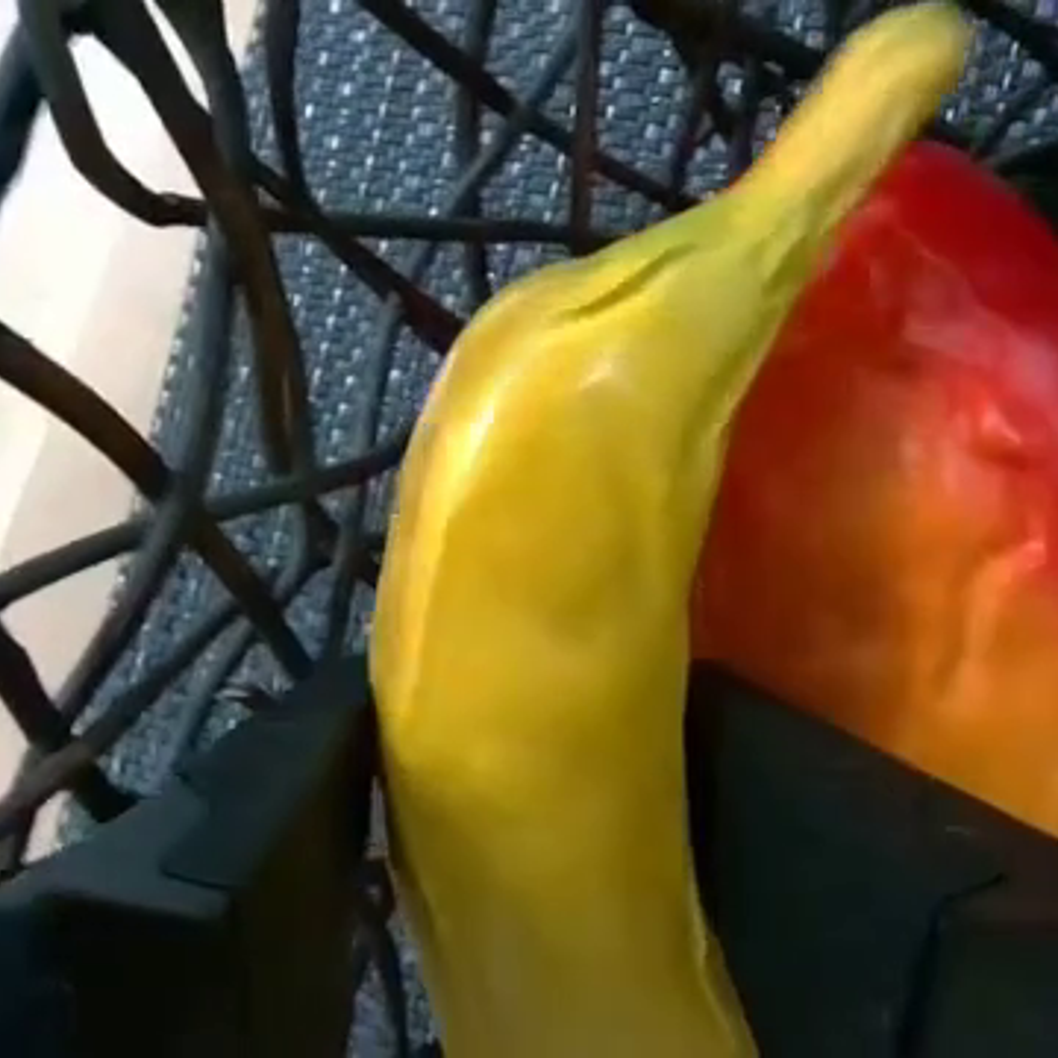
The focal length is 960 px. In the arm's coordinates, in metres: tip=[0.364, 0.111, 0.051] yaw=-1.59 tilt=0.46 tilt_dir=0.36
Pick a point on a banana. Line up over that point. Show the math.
Banana: at (533, 648)
Where the gripper would land: (540, 702)
Offset right in the image ≈ 0.003 m
Offset up in the image ≈ 0.007 m
Image right, in the arm's axes = (cos(yaw), sin(yaw)) = (cos(-1.59), sin(-1.59)) = (-0.019, -1.000)
Image up, in the arm's axes = (-sin(yaw), cos(yaw)) = (1.000, -0.019)
Move = offset right × image right + offset up × image up = 0.003 × (-0.019, -1.000) + 0.007 × (1.000, -0.019) = (0.007, -0.003) m
Goal = tip + move = (0.364, 0.111) + (0.007, -0.003) = (0.371, 0.108) m
Length of the move = √(0.007² + (-0.003)²) = 0.008 m
Lined up before moving (within 0.02 m)? 0.008 < 0.02, so yes
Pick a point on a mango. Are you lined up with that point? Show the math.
Mango: at (950, 559)
Where the gripper would land: (540, 702)
Offset right in the image ≈ 0.042 m
Offset up in the image ≈ 0.015 m
Image right, in the arm's axes = (cos(yaw), sin(yaw)) = (cos(-1.59), sin(-1.59)) = (-0.019, -1.000)
Image up, in the arm's axes = (-sin(yaw), cos(yaw)) = (1.000, -0.019)
Move = offset right × image right + offset up × image up = 0.042 × (-0.019, -1.000) + 0.015 × (1.000, -0.019) = (0.014, -0.042) m
Goal = tip + move = (0.364, 0.111) + (0.014, -0.042) = (0.378, 0.069) m
Length of the move = √(0.014² + (-0.042)²) = 0.044 m
Lined up (within 0.02 m)? 0.044 ≥ 0.02, so no
